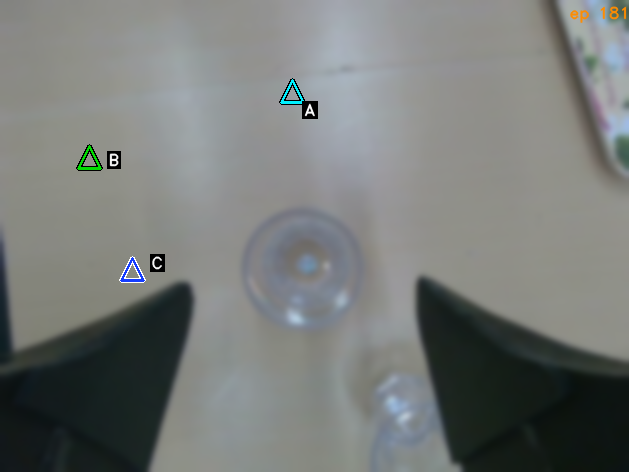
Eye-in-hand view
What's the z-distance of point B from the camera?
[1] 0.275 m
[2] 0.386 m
[1] 0.275 m
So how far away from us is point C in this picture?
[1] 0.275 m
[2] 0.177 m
[1] 0.275 m
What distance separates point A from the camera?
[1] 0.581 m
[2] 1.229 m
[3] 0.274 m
[3] 0.274 m
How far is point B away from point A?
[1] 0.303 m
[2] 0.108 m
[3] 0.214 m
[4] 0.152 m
[4] 0.152 m
